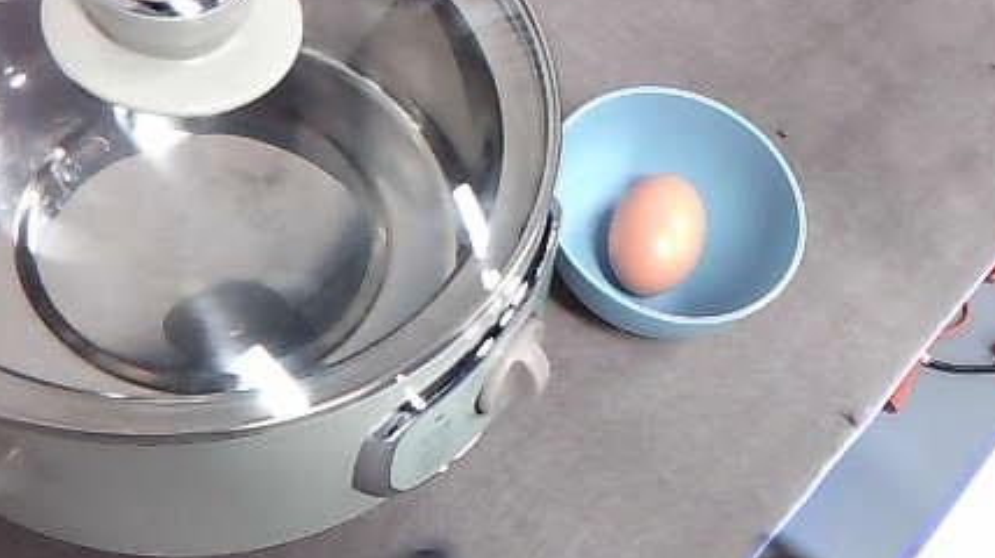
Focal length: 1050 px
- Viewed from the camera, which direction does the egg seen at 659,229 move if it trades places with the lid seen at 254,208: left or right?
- Left
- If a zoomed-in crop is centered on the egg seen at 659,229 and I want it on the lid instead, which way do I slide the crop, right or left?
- Left
